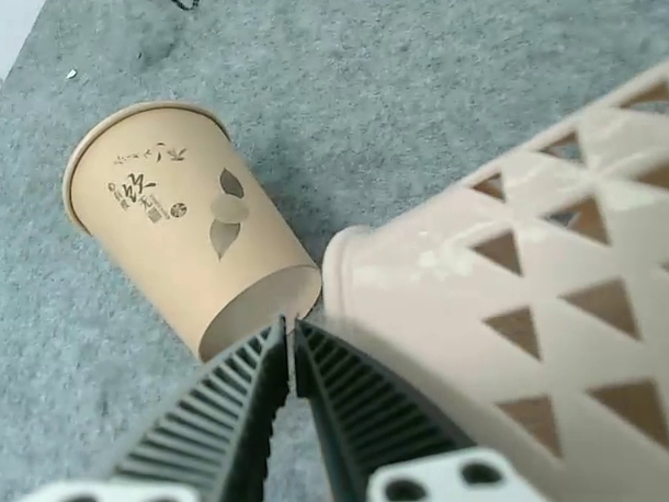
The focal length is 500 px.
- how far away is point (392, 459) from the camera in this shot
No need to be exact.
- 3 in.
- Can you tell how far point (123, 466) is from the camera? No need to be exact.
- 3 in.
- depth from camera for point (356, 327)
No need to be exact.
- 8 in.
- What's the 3D distance point (183, 470) to point (356, 327)? No need to be exact.
- 5 in.
- Quick check: how far is point (229, 356) from point (432, 448)? No need to be exact.
- 2 in.
- Tell me how far into the scene point (432, 448) sits, measured from the camera. No need to be exact.
- 3 in.
